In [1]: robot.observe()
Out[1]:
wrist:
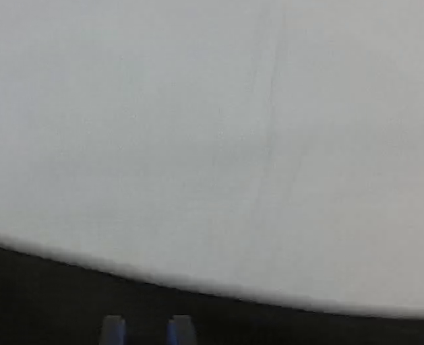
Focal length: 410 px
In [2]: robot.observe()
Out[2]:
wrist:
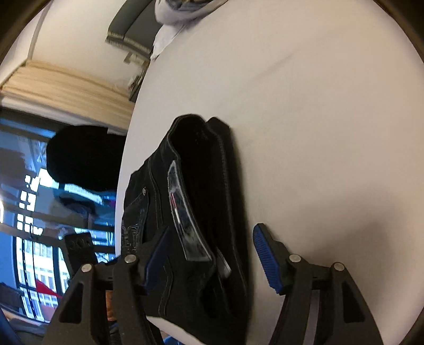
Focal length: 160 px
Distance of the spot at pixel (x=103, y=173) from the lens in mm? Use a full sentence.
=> The distance from the camera to the spot at pixel (x=103, y=173) comes out to 1016 millimeters.
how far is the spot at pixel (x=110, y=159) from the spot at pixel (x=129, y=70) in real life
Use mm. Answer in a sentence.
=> The spot at pixel (x=110, y=159) lies at a distance from the spot at pixel (x=129, y=70) of about 1363 millimeters.
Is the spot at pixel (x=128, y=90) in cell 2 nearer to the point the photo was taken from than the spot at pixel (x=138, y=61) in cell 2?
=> no
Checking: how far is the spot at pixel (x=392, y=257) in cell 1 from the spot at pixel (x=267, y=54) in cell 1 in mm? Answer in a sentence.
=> The distance of the spot at pixel (x=392, y=257) in cell 1 from the spot at pixel (x=267, y=54) in cell 1 is about 143 millimeters.
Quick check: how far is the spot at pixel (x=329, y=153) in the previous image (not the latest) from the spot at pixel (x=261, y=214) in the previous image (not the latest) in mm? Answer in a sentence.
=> The distance of the spot at pixel (x=329, y=153) in the previous image (not the latest) from the spot at pixel (x=261, y=214) in the previous image (not the latest) is about 53 millimeters.
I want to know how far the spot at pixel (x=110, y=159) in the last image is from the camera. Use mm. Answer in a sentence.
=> In camera coordinates, the spot at pixel (x=110, y=159) in the last image has a depth of 1057 millimeters.
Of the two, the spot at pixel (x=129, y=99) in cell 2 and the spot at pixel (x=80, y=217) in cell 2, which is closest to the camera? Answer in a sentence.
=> The spot at pixel (x=129, y=99) in cell 2 and the spot at pixel (x=80, y=217) in cell 2 differ in depth, and the closer of them is the spot at pixel (x=80, y=217) in cell 2.
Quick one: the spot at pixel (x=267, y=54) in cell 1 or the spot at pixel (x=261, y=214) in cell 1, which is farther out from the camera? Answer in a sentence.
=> Of the spot at pixel (x=261, y=214) in cell 1 and the spot at pixel (x=267, y=54) in cell 1, the one sitting further away is the spot at pixel (x=267, y=54) in cell 1.
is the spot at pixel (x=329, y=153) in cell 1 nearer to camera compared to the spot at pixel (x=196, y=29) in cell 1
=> yes
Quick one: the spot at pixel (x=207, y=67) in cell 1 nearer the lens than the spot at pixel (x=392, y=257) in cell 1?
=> no
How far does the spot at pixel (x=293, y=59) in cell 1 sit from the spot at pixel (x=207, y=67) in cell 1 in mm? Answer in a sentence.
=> In the real scene, the spot at pixel (x=207, y=67) in cell 1 and the spot at pixel (x=293, y=59) in cell 1 are separated by 55 millimeters, point to point.
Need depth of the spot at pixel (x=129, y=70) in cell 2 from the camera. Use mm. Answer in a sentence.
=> In camera coordinates, the spot at pixel (x=129, y=70) in cell 2 has a depth of 1490 millimeters.
